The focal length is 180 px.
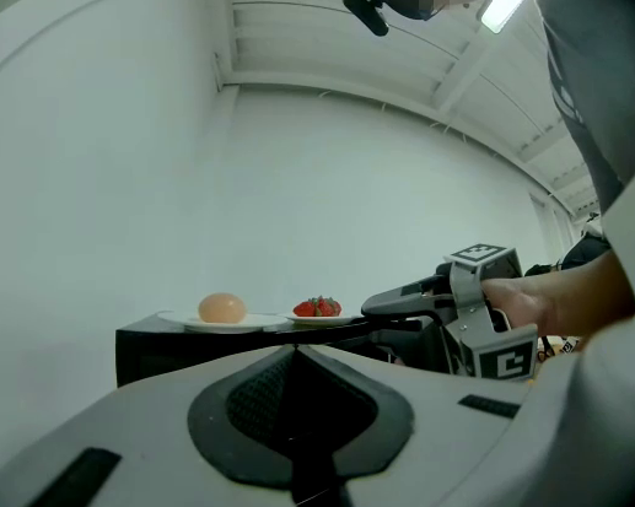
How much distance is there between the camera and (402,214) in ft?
4.030

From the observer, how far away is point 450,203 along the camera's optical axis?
4.549ft

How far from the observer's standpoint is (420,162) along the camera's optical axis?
1403 millimetres

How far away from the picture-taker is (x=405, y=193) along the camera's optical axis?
4.200 ft

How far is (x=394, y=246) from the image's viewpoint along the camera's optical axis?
1160 millimetres

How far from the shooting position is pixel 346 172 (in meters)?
1.195

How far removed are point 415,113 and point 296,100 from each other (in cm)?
121.9

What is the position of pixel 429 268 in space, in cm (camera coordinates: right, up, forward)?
(76.6, -9.8, 119.5)

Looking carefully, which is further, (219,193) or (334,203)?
(334,203)

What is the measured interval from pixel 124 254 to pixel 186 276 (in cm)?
37.6

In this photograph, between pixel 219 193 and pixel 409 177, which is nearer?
pixel 219 193

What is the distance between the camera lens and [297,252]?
1.002 metres

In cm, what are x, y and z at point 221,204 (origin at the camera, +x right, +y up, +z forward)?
(-53.7, 28.3, 94.4)

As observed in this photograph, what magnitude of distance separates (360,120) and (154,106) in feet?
4.729

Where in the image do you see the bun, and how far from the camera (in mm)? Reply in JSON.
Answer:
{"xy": [222, 306], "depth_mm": 184}

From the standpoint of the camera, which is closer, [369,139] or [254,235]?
[254,235]

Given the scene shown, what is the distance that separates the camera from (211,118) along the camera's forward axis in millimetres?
1000

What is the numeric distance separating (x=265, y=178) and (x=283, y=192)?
5.49 inches
